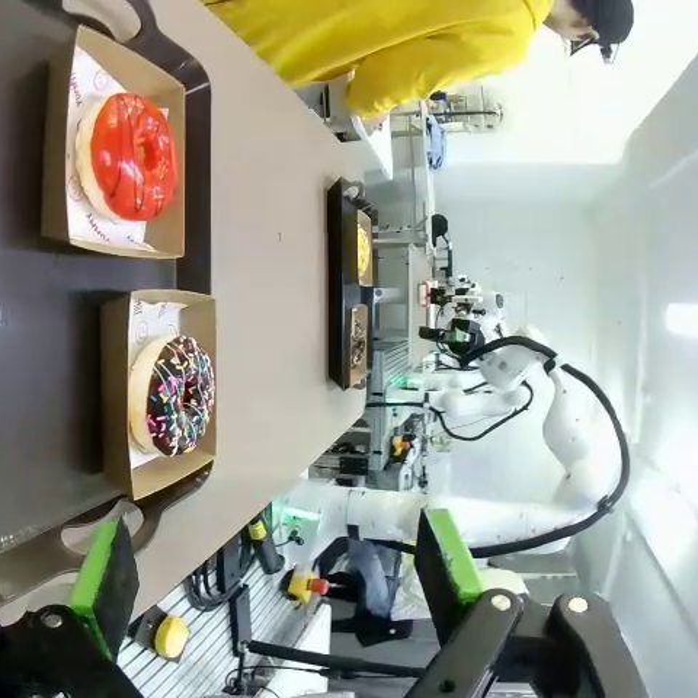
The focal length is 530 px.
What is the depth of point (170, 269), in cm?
44.5
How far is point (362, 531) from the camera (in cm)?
110.5
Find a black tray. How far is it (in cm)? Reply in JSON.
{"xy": [6, 323], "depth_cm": 28.3}
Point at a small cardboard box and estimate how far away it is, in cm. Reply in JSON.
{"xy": [64, 210], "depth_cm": 29.0}
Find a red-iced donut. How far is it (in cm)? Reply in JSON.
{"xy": [125, 151], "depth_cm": 31.9}
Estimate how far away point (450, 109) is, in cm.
435.4
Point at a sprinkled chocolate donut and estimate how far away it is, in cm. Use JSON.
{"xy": [181, 386], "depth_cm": 39.4}
